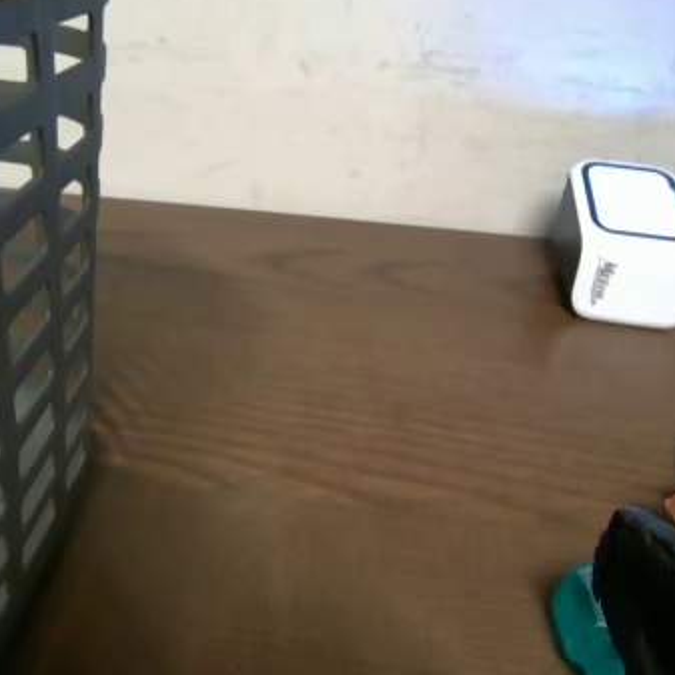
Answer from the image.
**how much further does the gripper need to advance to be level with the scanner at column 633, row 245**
35.1 cm in the pointing direction.

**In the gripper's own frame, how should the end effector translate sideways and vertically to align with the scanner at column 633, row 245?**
It's 24.5 cm right and 8.0 cm down in the gripper's frame.

